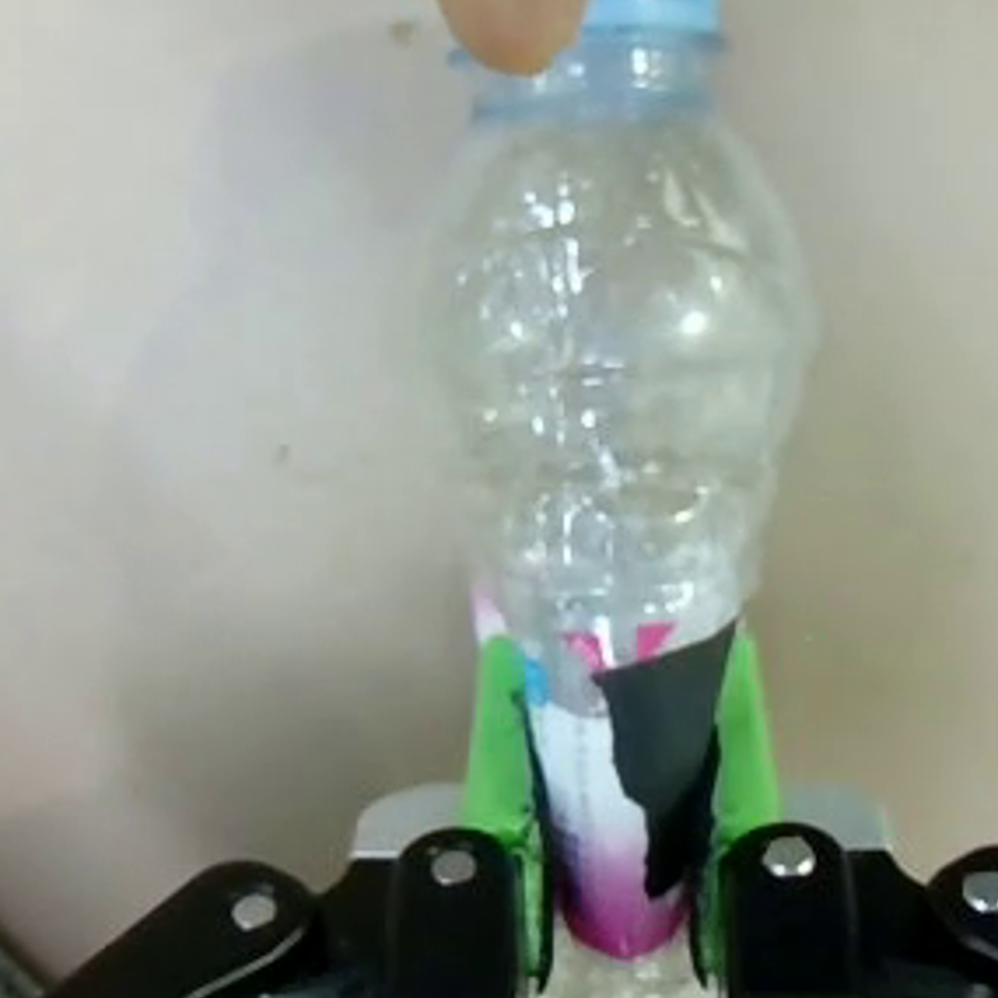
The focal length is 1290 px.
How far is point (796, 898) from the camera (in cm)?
10.6
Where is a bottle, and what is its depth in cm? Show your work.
Pixel: (621, 306)
Edges: (456, 463), (797, 402)
Span in the image = √((797 − 456)² + (463 − 402)²) = 346 px
True span ≈ 3.8 cm
Distance = focal length × true span ÷ span in the image = 1290 × 3.8 ÷ 346 = 14.2 cm
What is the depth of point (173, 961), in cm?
10.3
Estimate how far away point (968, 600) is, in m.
0.192
